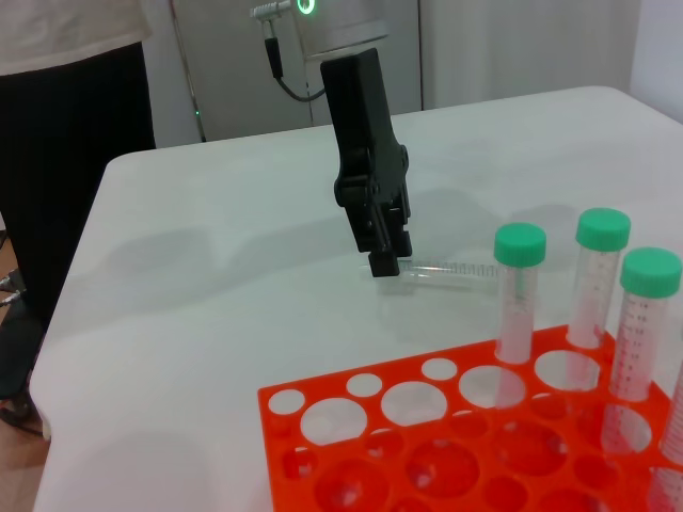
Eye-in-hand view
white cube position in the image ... no white cube in view
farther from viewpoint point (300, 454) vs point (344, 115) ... point (344, 115)
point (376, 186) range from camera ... 16.4 inches
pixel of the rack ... (448, 447)
